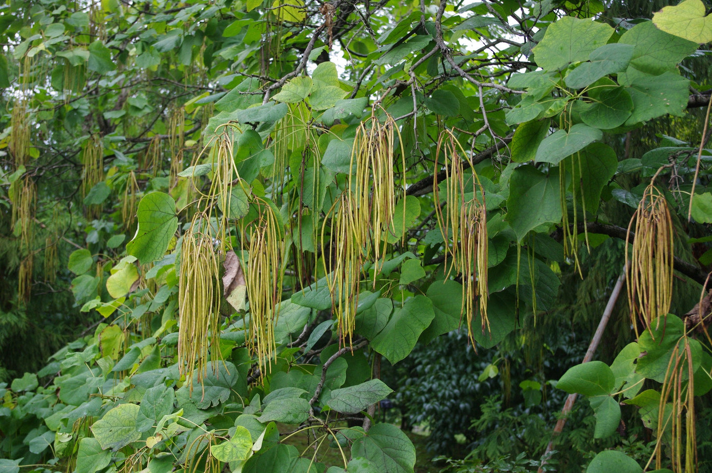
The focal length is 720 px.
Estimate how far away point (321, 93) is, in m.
1.423
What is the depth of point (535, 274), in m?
1.439
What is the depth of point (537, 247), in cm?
142.8
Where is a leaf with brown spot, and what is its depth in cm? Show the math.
Pixel: (233, 281)
Opposite edges: (230, 250), (238, 311)
Span in the image = sqrt((238 - 230)^2 + (311 - 250)^2) = 62 px
Actual span: about 11.0 cm
Distance = focal length * actual span / span in the image = 720 * 11.0 / 62 = 127.7 cm
